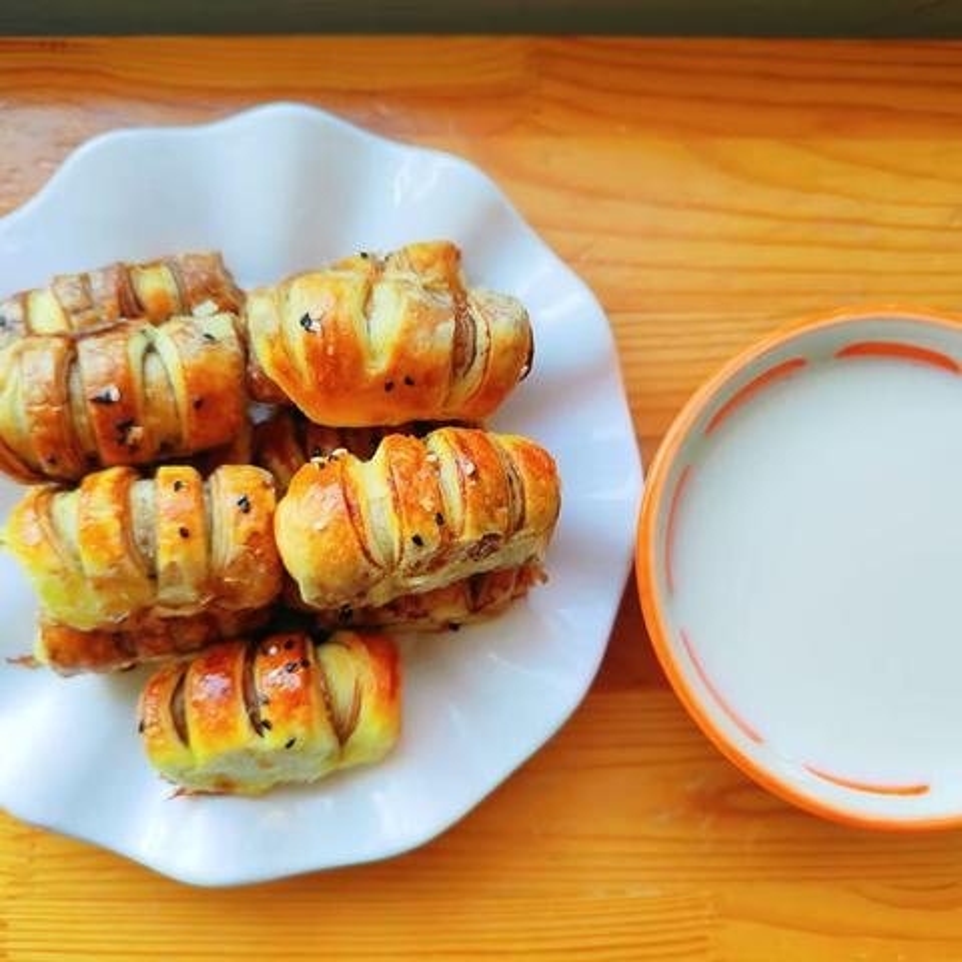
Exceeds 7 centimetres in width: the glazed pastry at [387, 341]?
no

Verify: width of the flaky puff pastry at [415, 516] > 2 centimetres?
yes

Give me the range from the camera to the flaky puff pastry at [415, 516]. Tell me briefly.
Depth: 46 centimetres.

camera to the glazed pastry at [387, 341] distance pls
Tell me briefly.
Around 47 centimetres.

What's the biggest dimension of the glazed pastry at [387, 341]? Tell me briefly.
Around 7 centimetres, longest side.

